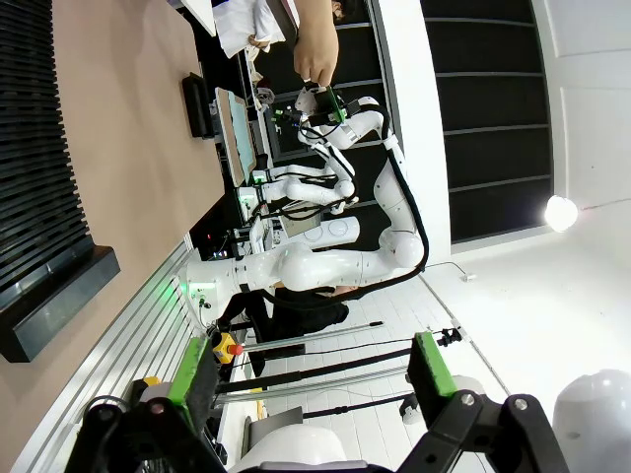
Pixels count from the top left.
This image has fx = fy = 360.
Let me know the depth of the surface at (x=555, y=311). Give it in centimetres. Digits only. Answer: 363.6
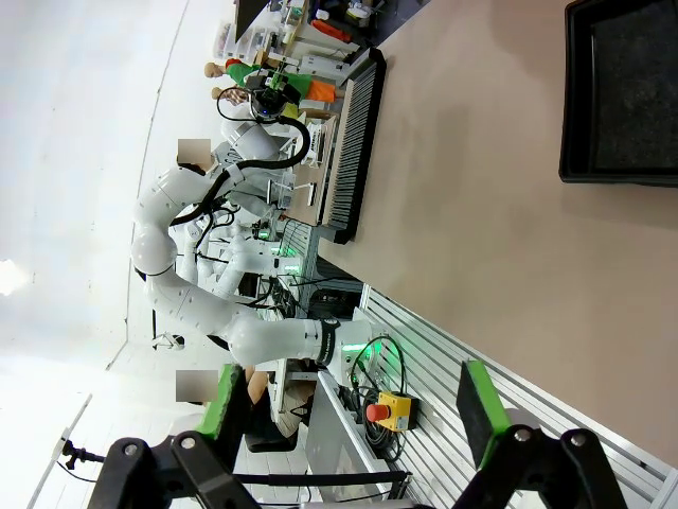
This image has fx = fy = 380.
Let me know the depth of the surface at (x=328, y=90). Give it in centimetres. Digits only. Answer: 369.5
